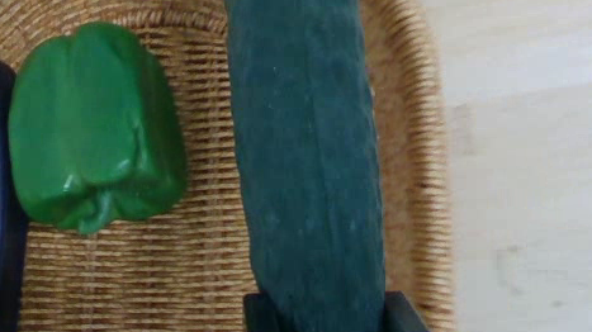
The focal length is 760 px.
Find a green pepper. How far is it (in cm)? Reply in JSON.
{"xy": [94, 128], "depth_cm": 32.2}
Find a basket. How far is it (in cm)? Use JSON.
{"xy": [128, 297], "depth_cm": 35.6}
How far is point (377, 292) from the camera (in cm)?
18.0
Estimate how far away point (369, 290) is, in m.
0.178
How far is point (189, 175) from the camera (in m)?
0.354
